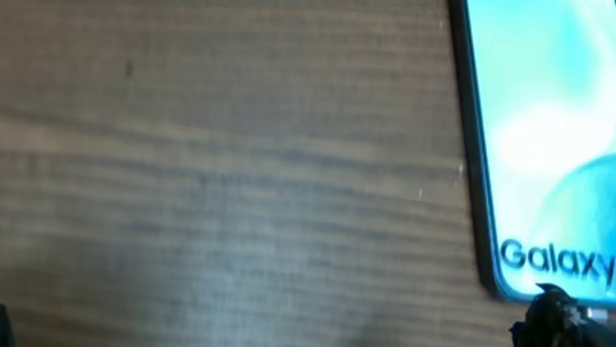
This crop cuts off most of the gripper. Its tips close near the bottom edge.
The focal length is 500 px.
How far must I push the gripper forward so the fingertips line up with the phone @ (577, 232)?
62 mm
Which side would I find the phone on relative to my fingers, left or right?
Right
